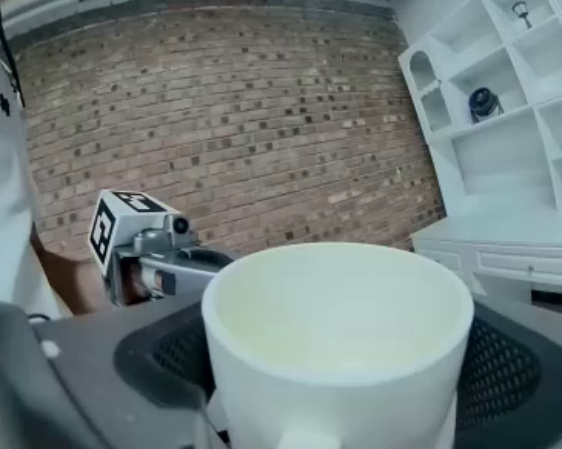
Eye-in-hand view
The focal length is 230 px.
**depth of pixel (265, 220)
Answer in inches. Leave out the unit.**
46.5

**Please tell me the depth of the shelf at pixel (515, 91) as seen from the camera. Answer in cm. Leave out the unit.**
71.2

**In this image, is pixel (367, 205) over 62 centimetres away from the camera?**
Yes.

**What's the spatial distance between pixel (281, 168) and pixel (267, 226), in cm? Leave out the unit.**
30.6

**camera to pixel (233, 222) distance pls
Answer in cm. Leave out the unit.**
115.3

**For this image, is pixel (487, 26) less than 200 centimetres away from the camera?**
Yes.

